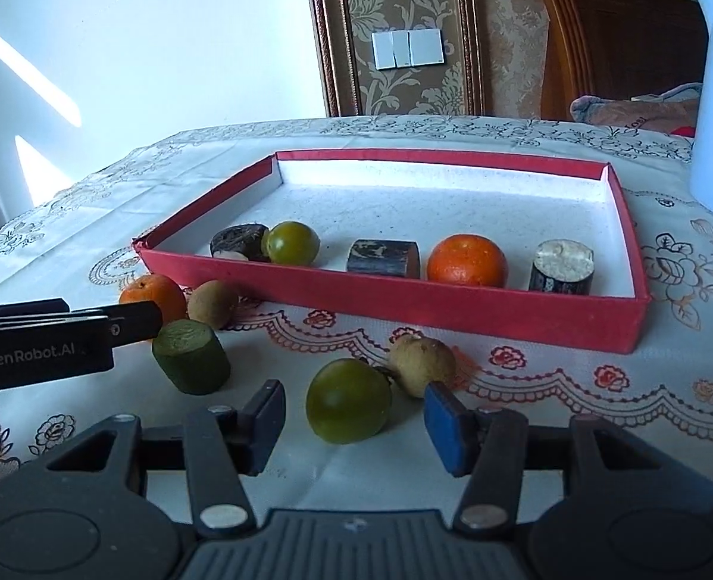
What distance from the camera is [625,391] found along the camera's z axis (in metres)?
0.17

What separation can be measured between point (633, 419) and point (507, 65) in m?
1.17

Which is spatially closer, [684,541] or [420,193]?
[684,541]

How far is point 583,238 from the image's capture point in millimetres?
279

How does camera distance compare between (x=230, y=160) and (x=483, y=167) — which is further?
(x=230, y=160)

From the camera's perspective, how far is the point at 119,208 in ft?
1.57

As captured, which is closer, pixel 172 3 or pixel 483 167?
pixel 483 167

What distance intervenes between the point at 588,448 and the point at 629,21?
150.0 cm

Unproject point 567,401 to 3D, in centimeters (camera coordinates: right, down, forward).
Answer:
(9.2, 4.9, 17.5)

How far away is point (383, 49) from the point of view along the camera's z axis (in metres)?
0.92

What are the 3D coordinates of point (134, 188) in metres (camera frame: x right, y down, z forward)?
(-0.302, -0.137, 0.538)

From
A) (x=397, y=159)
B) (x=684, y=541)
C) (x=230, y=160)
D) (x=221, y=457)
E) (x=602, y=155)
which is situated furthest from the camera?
(x=230, y=160)

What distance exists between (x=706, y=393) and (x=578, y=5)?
1229mm

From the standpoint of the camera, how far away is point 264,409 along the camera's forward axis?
10.4 cm

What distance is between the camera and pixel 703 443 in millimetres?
136

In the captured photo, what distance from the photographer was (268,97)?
95.8cm

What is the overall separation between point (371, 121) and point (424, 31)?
18.09 inches

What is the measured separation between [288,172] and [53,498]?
0.41 meters

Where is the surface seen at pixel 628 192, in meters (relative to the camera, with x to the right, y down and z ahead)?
(0.245, -0.086, 0.339)

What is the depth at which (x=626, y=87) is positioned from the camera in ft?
3.45

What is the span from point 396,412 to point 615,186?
0.755ft

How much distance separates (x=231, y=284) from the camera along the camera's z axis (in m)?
0.27

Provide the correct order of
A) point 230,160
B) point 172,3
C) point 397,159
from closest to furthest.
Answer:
point 397,159
point 230,160
point 172,3
